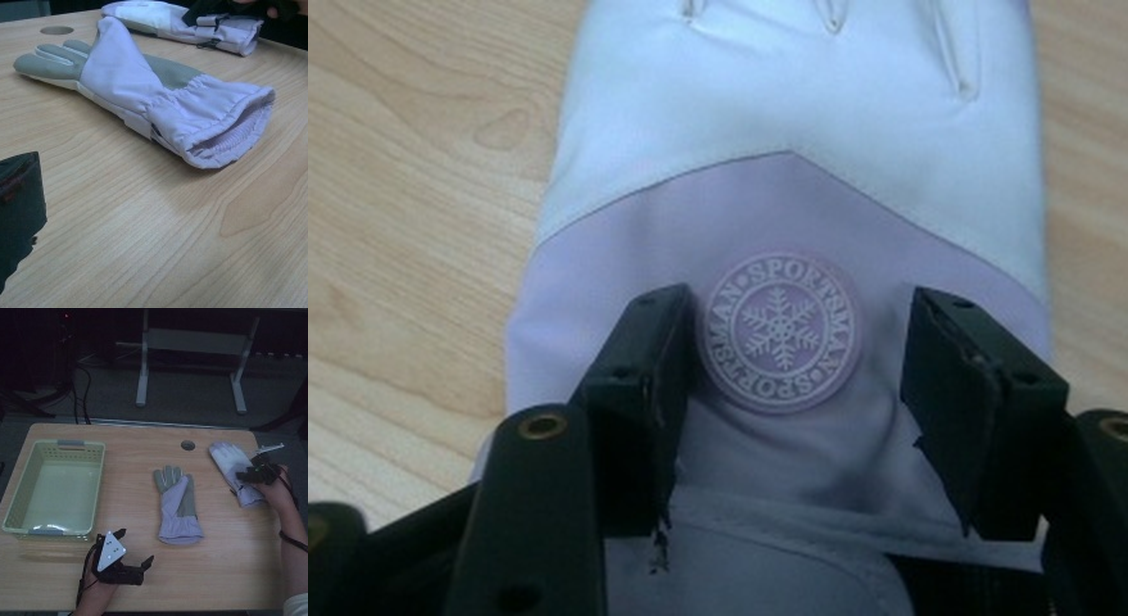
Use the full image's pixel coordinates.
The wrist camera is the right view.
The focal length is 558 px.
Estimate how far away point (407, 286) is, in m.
0.130
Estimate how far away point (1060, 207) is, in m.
0.142
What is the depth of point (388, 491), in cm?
11.4
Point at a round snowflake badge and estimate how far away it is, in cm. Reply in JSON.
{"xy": [783, 332], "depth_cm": 9.5}
